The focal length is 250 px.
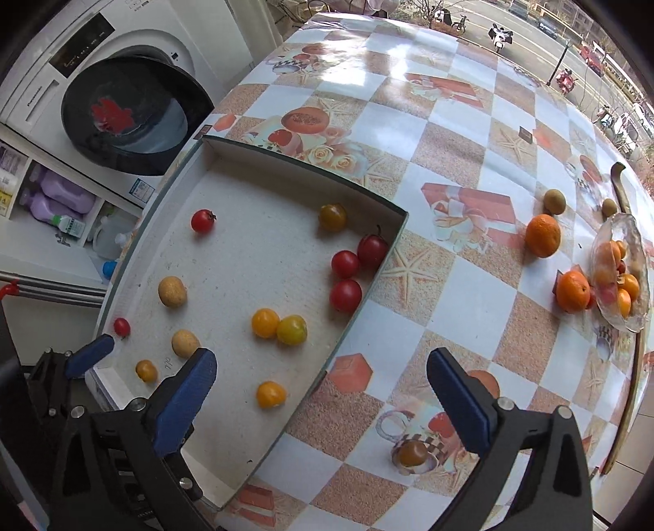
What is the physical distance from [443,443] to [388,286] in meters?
0.14

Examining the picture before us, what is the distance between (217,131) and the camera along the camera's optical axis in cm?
24.4

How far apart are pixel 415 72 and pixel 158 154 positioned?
729mm

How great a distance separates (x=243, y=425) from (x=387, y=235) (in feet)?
0.64

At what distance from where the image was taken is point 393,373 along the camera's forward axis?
173 millimetres

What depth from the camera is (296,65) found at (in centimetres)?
25.0

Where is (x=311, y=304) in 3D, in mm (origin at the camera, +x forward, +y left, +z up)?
(189, 7, -19)

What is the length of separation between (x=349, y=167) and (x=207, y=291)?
166mm

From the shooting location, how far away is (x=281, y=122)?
23.0 centimetres

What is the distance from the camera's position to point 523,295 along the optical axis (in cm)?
16.3

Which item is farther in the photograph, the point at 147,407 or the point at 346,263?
the point at 346,263

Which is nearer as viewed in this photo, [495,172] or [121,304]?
[495,172]

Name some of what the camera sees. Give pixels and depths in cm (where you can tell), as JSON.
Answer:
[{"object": "washing machine", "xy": [131, 105]}, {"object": "brownish tomato", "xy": [332, 216], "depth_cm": 18.1}, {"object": "shallow white box tray", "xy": [367, 286]}]

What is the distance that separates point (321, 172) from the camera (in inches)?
6.94

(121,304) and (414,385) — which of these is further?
(121,304)

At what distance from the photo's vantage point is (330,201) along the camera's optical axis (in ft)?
0.65

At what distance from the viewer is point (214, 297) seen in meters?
0.20

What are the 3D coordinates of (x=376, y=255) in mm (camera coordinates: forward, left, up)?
(171, -39, 16)
